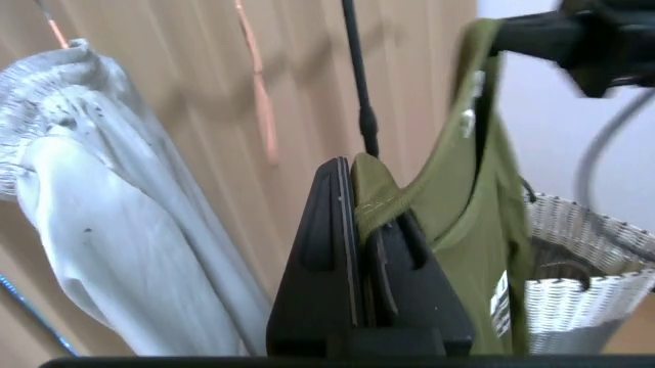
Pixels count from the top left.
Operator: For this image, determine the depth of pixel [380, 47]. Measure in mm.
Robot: Roughly 859 mm from the viewpoint.
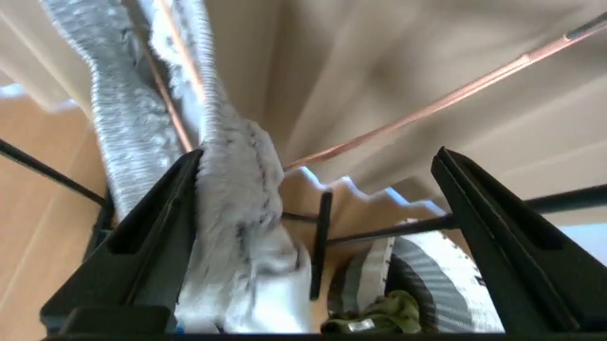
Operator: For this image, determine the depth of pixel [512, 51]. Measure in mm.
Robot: Roughly 479 mm from the viewpoint.
